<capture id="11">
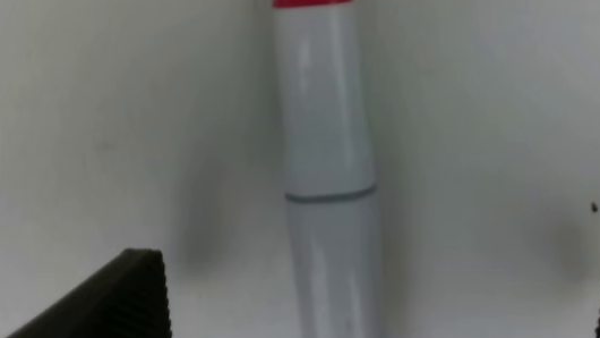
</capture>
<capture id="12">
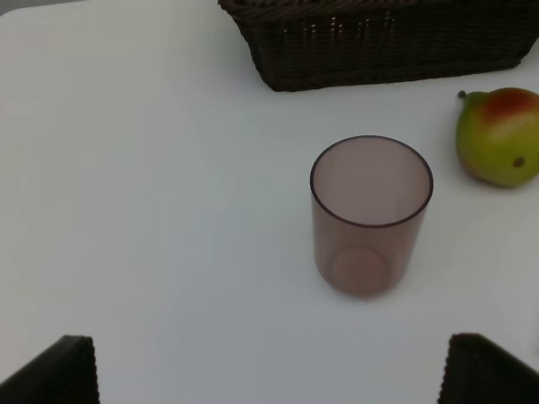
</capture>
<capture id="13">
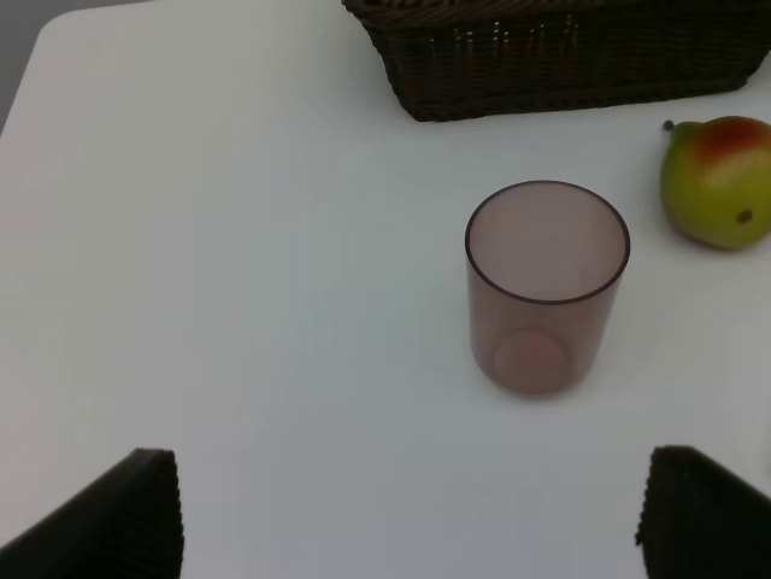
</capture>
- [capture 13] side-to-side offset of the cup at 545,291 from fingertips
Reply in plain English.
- Probably 3.1 inches to the right.
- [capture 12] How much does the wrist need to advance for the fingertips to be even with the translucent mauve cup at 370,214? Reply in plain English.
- The translucent mauve cup at 370,214: 9.7 inches.
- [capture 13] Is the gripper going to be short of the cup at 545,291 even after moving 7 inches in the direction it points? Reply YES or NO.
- YES
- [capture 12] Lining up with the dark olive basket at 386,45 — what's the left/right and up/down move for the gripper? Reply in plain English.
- 4.2 inches to the right and 1.2 inches up.
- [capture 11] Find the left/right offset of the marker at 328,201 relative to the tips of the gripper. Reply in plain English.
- Something like 0.4 inches to the left.
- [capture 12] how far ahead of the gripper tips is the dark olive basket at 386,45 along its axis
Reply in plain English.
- About 14.9 inches along the axis.
